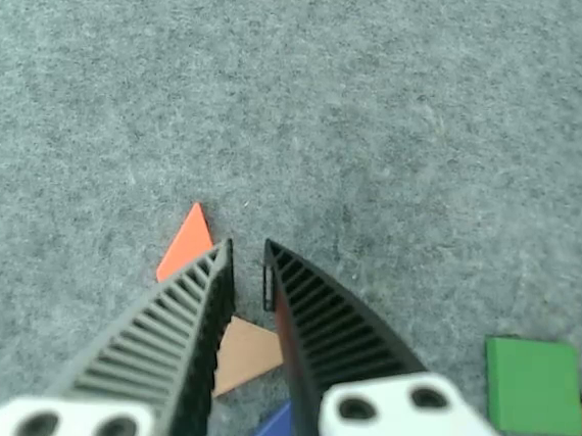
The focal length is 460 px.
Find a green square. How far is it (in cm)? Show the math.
Location: (532, 386)
Edge pixels: (486, 387), (578, 387)
Apparent size = 578 - 486 = 92 px
Actual size: about 3.8 cm
Depth = focal length * actual size / apparent size = 460 * 3.8 / 92 = 19.0 cm
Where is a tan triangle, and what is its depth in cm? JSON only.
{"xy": [248, 351], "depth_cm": 17.6}
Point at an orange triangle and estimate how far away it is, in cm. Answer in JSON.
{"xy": [187, 244], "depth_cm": 18.8}
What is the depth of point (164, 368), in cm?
8.7
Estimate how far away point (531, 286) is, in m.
0.21
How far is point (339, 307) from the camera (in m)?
0.10
